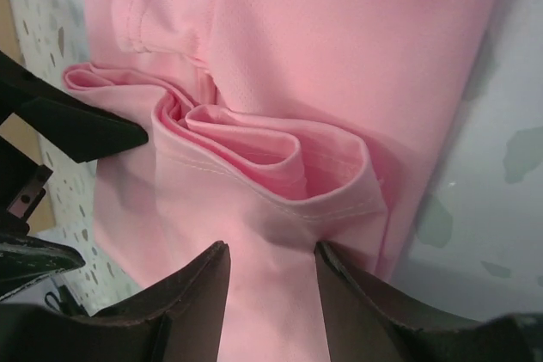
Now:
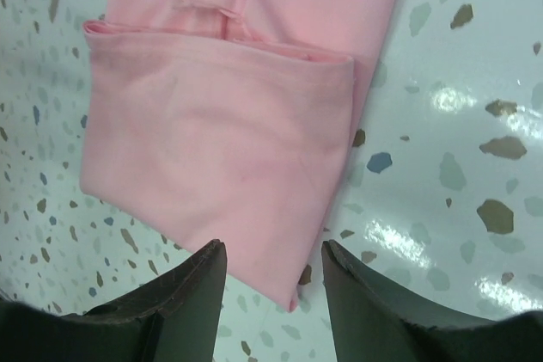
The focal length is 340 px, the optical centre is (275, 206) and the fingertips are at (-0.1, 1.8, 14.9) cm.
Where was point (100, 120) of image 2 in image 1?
[107, 177]
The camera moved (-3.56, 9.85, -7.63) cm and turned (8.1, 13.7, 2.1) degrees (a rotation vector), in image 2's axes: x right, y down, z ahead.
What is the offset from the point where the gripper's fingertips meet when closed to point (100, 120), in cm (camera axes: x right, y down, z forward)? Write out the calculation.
Match in image 1: (107, 177)
Lens distortion: small
Corrected for the turn = (107, 177) rotated by (-8.1, -13.7, -2.1) degrees = (-10, 233)
Parallax in y = 233 - 120 = 113 px
Pixels from centre = 233 - 206 = 27 px
Depth = (focal length * move down - pixels from centre * move ahead) / parallax = (340 * 9.85 - 27 * (-7.63)) / 113 = (3349 - (-206.01)) / 113 = 3555.01 / 113 = 31.5 cm
Right of the camera ≈ -16.4 cm
Down from the camera ≈ -8.0 cm
From the fingertips = (right, down, depth) - fingertips = (-16.4, -8.0, 31.5) - (-0.1, 1.8, 14.9) = (-16.3, -9.8, 16.6) cm
Is that point where the fingertips would close? no
